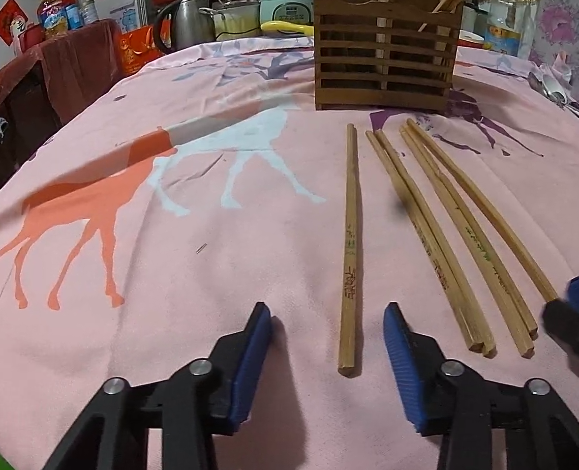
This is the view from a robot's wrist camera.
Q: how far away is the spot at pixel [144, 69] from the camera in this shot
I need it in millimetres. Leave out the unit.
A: 553
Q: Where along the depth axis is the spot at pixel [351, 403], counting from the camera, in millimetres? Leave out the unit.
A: 97
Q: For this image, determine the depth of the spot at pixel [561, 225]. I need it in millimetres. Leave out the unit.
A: 148
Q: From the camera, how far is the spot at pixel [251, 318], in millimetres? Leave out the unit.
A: 110
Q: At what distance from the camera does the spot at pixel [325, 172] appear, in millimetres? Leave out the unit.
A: 203
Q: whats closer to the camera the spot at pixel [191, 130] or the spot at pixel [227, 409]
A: spot at pixel [227, 409]
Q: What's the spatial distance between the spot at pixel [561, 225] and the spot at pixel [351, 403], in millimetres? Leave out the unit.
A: 187
